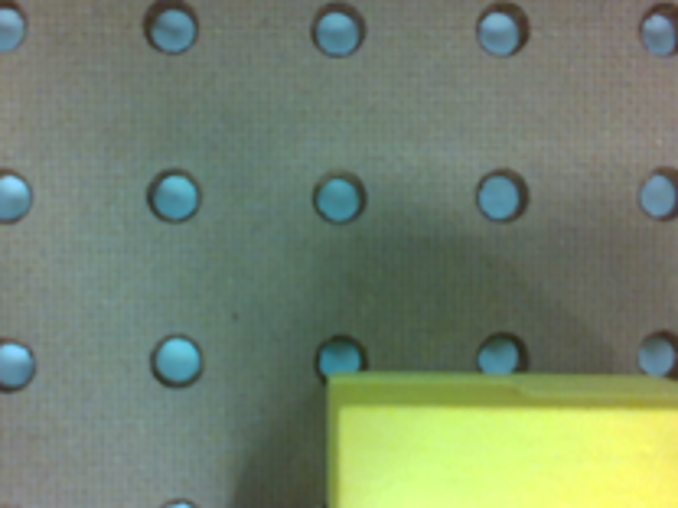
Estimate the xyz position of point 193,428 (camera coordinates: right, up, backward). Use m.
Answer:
(-0.022, -0.027, -0.152)

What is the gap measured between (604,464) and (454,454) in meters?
0.02

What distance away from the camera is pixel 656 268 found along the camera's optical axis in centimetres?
16.1

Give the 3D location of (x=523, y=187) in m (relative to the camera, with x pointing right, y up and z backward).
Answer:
(0.029, 0.010, -0.159)

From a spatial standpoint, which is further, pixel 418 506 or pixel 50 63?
pixel 50 63

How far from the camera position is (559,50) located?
0.16m

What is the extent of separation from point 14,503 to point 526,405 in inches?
3.07

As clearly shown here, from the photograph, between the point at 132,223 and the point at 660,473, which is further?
the point at 132,223

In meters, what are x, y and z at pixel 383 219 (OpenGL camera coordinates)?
(0.007, 0.005, -0.155)

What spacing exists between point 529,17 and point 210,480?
0.09 m

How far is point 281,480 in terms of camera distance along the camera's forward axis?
6.04 inches

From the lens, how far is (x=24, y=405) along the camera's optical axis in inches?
5.84

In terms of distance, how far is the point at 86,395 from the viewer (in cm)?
15.0

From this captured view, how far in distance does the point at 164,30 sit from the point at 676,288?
8.9 cm

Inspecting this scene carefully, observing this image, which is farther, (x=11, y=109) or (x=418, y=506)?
(x=11, y=109)

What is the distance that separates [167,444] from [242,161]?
0.148 ft

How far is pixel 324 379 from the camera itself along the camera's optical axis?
0.15 meters

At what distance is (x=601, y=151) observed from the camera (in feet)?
0.52

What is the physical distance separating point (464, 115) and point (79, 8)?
61 millimetres

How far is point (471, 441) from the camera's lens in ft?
0.41

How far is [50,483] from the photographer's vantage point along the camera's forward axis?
0.488 ft
